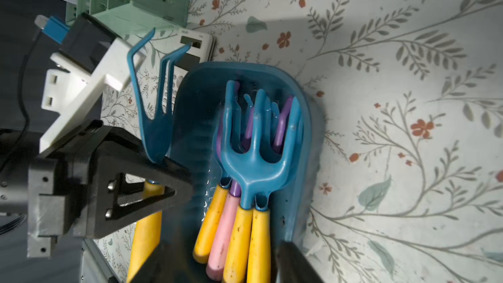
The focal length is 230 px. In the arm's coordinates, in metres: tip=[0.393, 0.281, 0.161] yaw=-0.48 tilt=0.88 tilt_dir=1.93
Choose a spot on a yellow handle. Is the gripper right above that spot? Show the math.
Yellow handle: pixel (212, 218)
Spot straight below the gripper: (340, 194)
Gap right in the image ≈ -0.132 m
Gap up in the image ≈ -0.039 m
Image right, in the arm's axes = (cos(yaw), sin(yaw)) = (cos(-0.48), sin(-0.48)) = (0.887, -0.462)
Image up, in the arm's axes = (-sin(yaw), cos(yaw)) = (0.462, 0.887)
Move = gap right * image right + gap up * image up = -0.132 * (0.887, -0.462) + (-0.039) * (0.462, 0.887) = (-0.135, 0.026) m
Target = tip + move = (0.393, 0.281) + (-0.135, 0.026) = (0.258, 0.307) m
Length of the move = sqrt((-0.135)^2 + 0.026^2) = 0.137 m
Lined up (within 0.02 m)? 0.137 >= 0.02, so no
